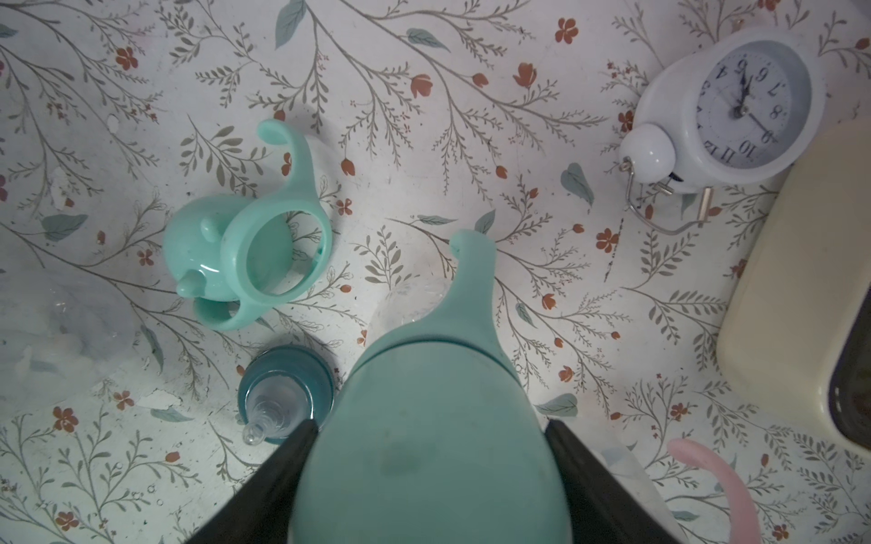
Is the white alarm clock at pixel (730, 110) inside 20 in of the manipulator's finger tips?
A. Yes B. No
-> A.
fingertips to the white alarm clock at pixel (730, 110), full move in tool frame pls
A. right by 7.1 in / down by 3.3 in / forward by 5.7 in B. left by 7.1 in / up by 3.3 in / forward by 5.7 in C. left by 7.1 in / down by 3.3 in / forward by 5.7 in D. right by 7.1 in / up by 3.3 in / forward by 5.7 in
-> D.
